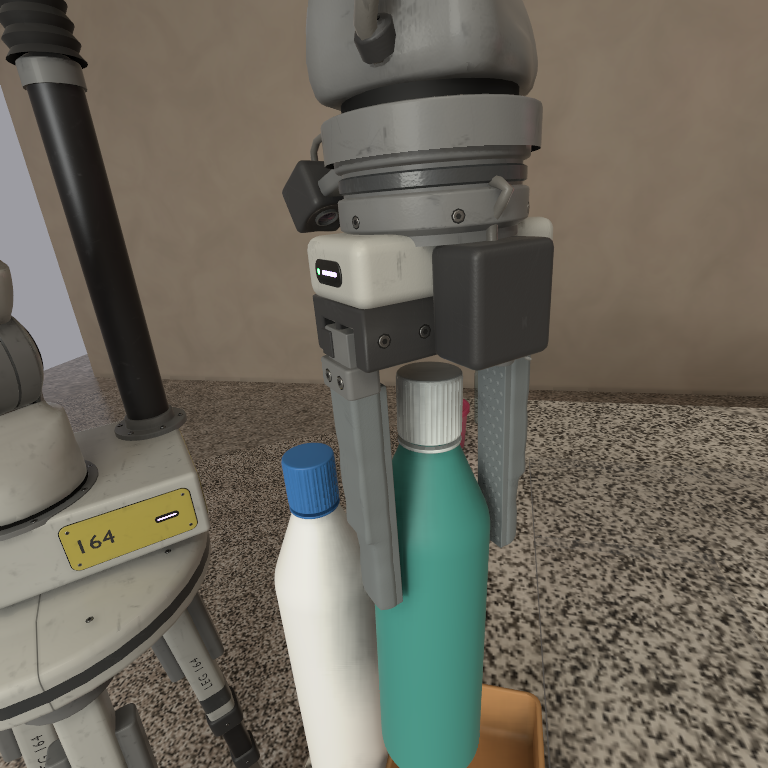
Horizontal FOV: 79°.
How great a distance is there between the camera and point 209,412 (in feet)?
9.98

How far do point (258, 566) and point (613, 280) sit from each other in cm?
237.5

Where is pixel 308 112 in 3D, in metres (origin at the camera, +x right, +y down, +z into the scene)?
(-0.443, -1.593, 2.711)

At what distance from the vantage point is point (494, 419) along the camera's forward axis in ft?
0.66

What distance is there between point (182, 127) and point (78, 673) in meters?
3.29

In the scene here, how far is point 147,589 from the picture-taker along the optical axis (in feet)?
1.59

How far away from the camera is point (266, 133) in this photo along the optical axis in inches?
110.80

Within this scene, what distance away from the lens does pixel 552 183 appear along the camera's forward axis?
2.54 metres

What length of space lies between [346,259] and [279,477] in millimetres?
2225

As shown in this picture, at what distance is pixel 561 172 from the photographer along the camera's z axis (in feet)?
8.23

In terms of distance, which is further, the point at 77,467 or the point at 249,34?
the point at 249,34

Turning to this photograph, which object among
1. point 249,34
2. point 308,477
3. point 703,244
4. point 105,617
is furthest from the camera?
point 249,34

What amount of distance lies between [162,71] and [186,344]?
5.805 ft

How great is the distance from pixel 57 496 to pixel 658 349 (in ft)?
9.84

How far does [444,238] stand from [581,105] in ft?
9.25

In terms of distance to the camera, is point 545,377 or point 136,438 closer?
point 136,438

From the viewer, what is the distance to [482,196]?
0.427 feet

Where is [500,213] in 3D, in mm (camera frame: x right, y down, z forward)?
(33, -49, 133)

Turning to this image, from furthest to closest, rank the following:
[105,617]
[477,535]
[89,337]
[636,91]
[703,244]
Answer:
[89,337] → [703,244] → [636,91] → [105,617] → [477,535]

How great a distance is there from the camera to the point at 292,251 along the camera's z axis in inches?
120.29

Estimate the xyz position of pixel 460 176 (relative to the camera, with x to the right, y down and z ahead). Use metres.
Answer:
(0.021, -0.057, 0.127)

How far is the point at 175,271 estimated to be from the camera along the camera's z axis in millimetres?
3330

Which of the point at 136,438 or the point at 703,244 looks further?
the point at 703,244
